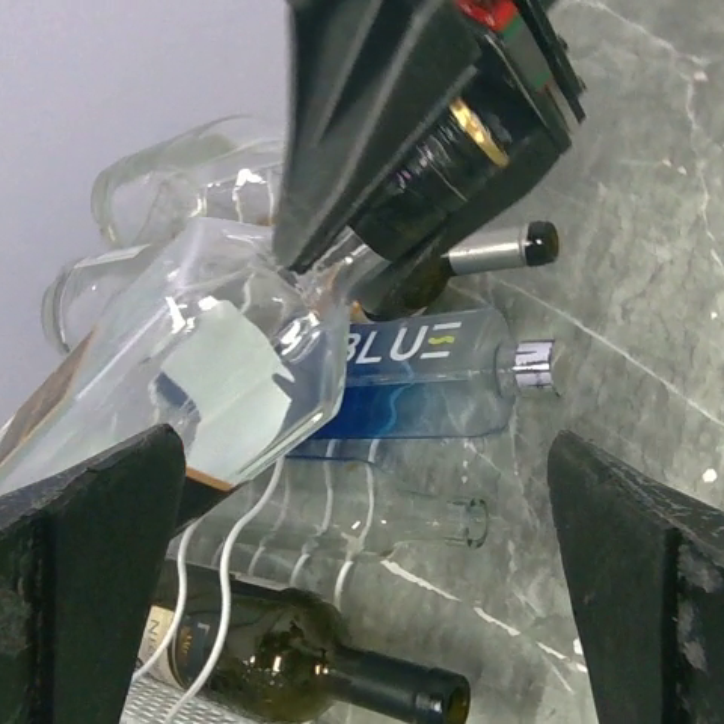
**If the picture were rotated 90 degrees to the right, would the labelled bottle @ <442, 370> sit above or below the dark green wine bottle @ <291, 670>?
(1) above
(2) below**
(2) below

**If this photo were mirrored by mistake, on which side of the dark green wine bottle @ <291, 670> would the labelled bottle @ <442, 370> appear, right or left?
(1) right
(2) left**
(2) left

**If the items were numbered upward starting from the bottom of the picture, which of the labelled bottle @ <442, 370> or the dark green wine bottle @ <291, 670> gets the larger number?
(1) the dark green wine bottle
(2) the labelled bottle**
(2) the labelled bottle

